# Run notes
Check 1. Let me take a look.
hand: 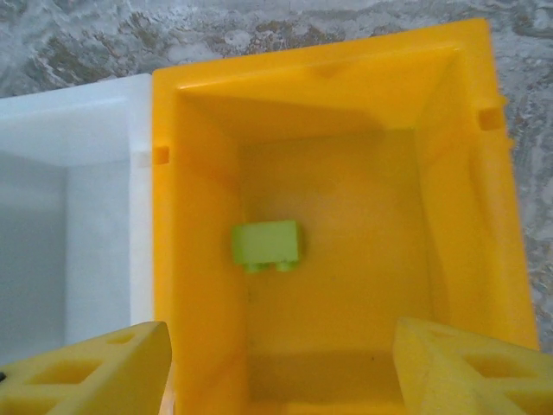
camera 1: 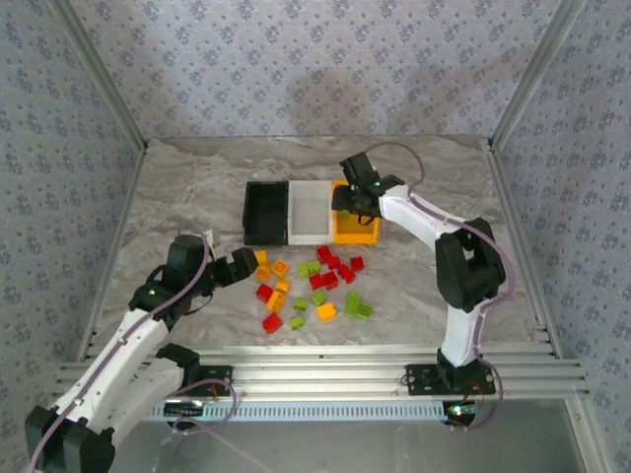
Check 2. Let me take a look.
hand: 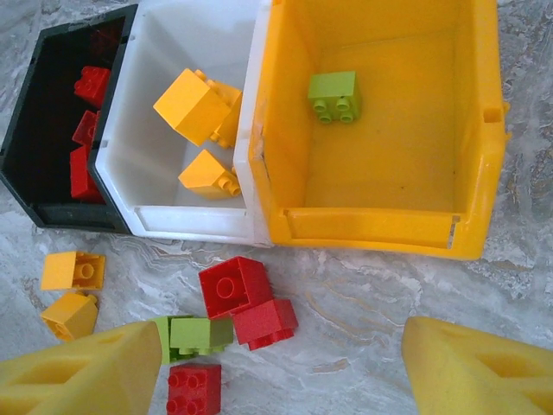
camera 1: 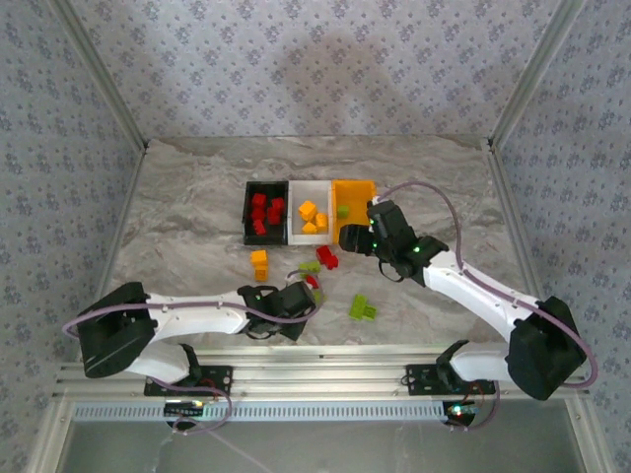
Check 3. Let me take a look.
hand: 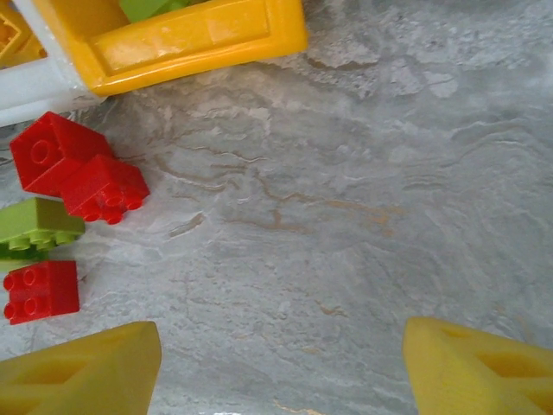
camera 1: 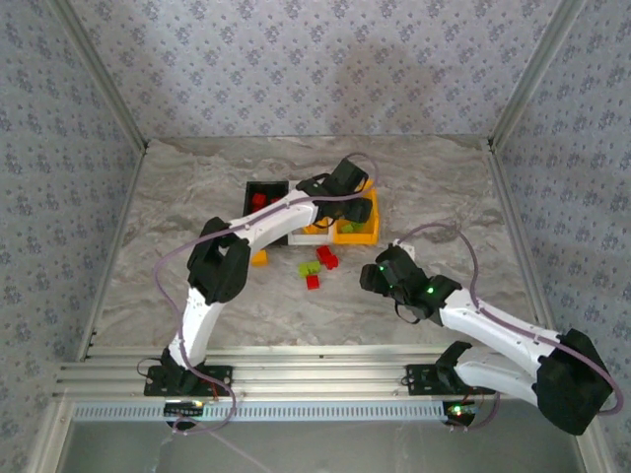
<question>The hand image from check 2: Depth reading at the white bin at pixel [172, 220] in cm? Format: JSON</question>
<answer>{"estimate_cm": 25}</answer>
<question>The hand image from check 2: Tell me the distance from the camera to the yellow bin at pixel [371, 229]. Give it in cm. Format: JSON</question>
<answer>{"estimate_cm": 19}</answer>
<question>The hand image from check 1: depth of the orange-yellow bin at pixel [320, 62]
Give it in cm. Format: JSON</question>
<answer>{"estimate_cm": 12}</answer>
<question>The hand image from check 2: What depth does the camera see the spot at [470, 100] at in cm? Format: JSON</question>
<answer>{"estimate_cm": 16}</answer>
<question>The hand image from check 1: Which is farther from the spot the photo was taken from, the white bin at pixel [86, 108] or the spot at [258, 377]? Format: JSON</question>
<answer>{"estimate": "spot at [258, 377]"}</answer>
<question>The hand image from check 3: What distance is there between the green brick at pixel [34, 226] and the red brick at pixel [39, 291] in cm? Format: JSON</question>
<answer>{"estimate_cm": 4}</answer>
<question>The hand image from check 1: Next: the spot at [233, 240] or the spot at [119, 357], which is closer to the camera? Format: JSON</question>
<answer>{"estimate": "spot at [119, 357]"}</answer>
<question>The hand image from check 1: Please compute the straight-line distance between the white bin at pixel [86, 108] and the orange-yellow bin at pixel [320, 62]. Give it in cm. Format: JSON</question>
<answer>{"estimate_cm": 10}</answer>
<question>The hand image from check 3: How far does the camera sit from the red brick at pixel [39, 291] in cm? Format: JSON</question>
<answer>{"estimate_cm": 19}</answer>
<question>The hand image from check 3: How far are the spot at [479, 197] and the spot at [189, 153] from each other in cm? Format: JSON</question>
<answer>{"estimate_cm": 15}</answer>
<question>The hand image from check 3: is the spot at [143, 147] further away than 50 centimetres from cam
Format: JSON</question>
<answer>{"estimate": false}</answer>
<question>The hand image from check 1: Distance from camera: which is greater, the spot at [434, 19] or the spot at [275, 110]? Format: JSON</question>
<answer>{"estimate": "spot at [434, 19]"}</answer>
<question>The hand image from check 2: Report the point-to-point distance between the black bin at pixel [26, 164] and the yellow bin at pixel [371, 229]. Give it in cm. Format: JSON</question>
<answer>{"estimate_cm": 30}</answer>
